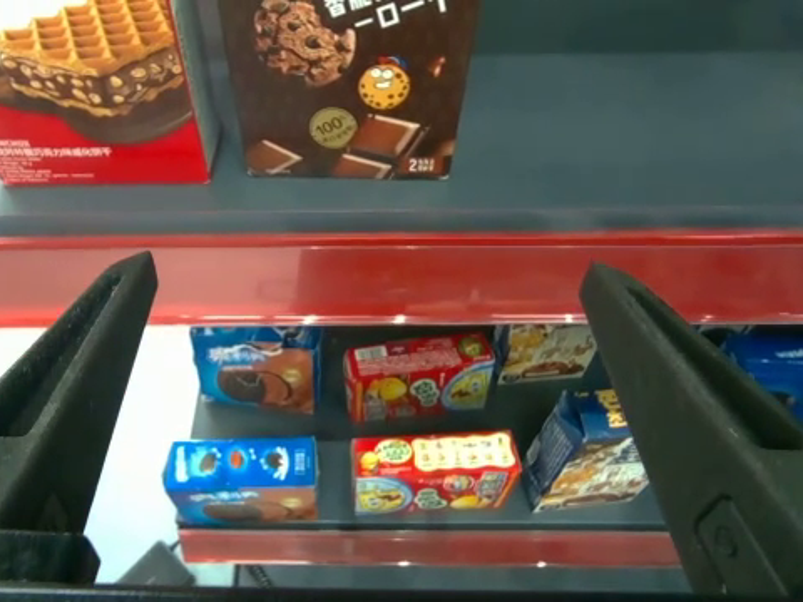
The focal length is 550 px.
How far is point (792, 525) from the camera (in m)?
0.07
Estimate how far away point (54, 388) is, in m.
0.09
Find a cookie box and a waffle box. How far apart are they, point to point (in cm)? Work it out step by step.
Cookie box: at (342, 84), depth ≈ 20.4 cm
Waffle box: at (64, 84), depth ≈ 20.5 cm
Gap in the image plane ≈ 10.5 cm
Depth gap = 20.5 - 20.4 = 0.1 cm
Straight-line distance = √(gap in the image plane² + depth gap²) = √(10.5² + 0.1²) = 10.5 cm
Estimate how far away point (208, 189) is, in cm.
23.4
